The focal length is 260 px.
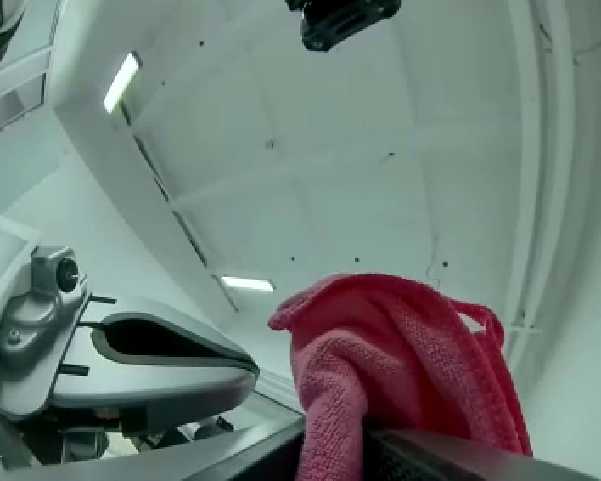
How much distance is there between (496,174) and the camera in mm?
1698

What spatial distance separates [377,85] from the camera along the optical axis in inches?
76.10

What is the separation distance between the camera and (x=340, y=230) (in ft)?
9.74

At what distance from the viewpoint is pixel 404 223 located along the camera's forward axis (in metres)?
2.44

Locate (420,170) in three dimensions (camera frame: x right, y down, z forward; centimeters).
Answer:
(100.1, -62.8, 207.7)

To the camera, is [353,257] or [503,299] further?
[353,257]

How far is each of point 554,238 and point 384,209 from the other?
1548 millimetres

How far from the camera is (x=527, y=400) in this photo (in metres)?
1.76

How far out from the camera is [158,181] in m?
4.57

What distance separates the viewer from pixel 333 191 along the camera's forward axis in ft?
8.96

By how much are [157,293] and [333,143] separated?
4.08 metres

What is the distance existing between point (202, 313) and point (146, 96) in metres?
4.09

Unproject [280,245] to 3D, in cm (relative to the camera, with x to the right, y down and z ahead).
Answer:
(-28.2, 7.0, 373.9)

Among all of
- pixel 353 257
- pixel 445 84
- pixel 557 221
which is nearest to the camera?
pixel 557 221

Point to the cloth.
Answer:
(377, 354)

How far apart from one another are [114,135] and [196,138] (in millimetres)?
1893

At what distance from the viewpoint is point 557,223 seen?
3.537 feet

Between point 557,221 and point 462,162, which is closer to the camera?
point 557,221
